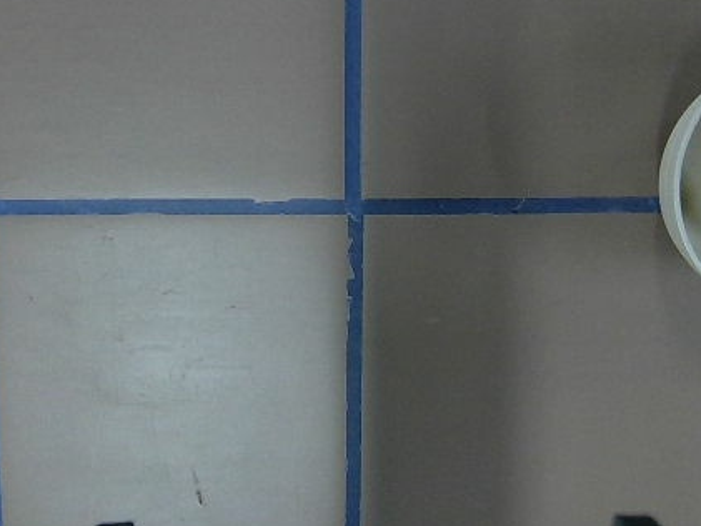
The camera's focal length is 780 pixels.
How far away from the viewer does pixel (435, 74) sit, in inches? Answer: 18.7in, roughly.
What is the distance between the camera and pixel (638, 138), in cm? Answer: That's 48.7cm.
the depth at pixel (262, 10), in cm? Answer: About 46.4cm.
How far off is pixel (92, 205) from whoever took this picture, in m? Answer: Depth: 0.486m.
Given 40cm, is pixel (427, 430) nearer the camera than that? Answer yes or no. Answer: no
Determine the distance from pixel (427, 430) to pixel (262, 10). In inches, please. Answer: 11.3in or so.
